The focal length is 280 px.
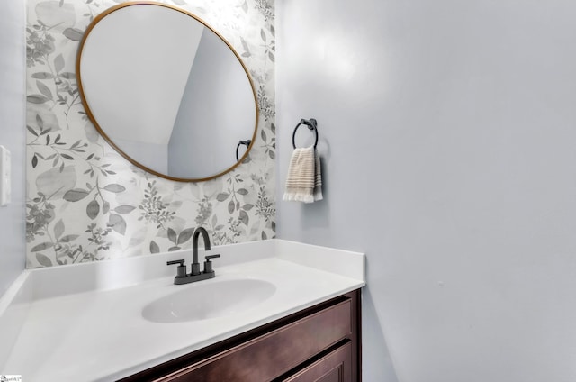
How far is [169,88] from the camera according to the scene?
3.89ft

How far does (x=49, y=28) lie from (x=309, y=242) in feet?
4.18

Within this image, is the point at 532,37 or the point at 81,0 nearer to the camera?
the point at 532,37

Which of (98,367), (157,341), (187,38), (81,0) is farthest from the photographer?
(187,38)

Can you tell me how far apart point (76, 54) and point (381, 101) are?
3.66ft

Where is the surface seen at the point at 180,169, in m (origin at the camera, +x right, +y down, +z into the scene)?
(-0.47, -0.09, 1.21)

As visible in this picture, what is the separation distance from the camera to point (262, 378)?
761 mm

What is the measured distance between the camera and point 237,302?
1.13 meters

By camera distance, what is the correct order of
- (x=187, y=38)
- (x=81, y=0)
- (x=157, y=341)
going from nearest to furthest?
(x=157, y=341) → (x=81, y=0) → (x=187, y=38)

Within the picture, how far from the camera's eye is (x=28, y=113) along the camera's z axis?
896 mm

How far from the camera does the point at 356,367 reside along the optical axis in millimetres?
1071

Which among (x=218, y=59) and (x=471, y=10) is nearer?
(x=471, y=10)

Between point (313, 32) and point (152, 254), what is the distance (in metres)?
1.24

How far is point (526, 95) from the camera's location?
74cm

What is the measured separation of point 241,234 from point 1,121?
955mm

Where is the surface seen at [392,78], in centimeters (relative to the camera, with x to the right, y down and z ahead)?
(39, -41, 102)

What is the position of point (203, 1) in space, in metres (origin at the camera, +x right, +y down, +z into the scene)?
(-0.39, -0.88, 1.28)

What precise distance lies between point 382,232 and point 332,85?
675 millimetres

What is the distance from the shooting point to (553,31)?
69 centimetres

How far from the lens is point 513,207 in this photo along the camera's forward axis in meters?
0.75

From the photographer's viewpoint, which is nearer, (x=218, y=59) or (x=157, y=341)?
(x=157, y=341)

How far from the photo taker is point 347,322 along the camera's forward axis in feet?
3.38

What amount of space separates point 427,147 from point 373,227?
0.35 metres
